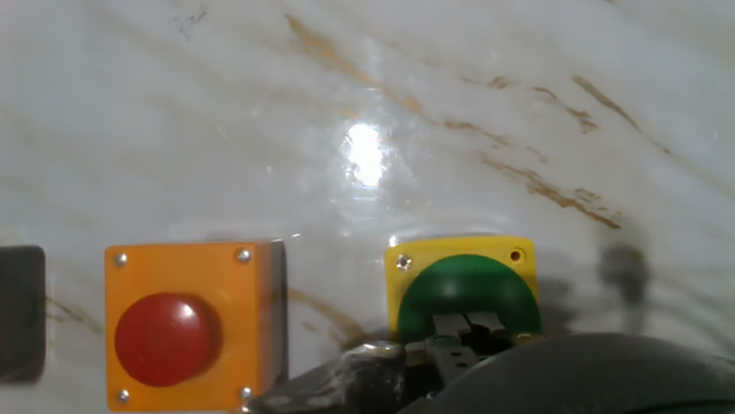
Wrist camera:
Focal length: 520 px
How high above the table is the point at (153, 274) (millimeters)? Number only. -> 64
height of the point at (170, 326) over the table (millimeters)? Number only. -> 87
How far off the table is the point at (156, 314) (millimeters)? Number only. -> 86
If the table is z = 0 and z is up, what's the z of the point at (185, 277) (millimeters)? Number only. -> 64
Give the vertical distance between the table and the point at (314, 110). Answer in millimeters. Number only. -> 0
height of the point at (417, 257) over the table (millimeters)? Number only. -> 69
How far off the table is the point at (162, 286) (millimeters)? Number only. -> 64
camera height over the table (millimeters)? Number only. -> 308
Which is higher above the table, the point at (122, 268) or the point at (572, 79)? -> point at (122, 268)
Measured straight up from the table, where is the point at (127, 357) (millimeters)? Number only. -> 88
